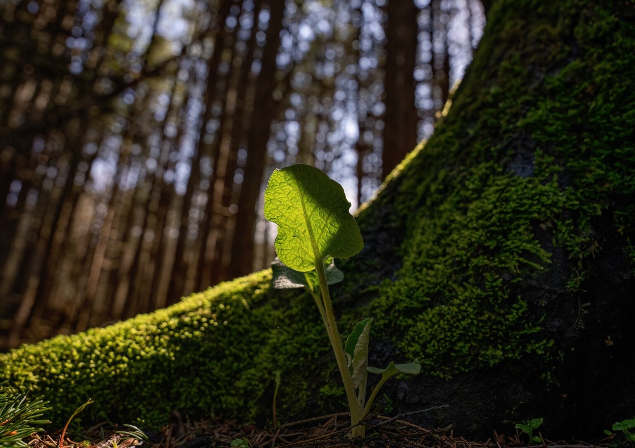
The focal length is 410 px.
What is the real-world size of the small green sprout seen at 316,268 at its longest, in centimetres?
Around 17.1 centimetres long.
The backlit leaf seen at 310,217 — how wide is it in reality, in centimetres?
About 6.4 centimetres, judging by the image.
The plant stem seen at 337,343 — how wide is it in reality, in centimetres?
Around 0.6 centimetres across.
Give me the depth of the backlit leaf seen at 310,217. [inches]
Roughly 9.9 inches.
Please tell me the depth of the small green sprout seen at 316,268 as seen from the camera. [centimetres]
The depth is 26.2 centimetres.
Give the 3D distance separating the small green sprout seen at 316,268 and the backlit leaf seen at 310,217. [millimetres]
About 34 millimetres, straight-line.
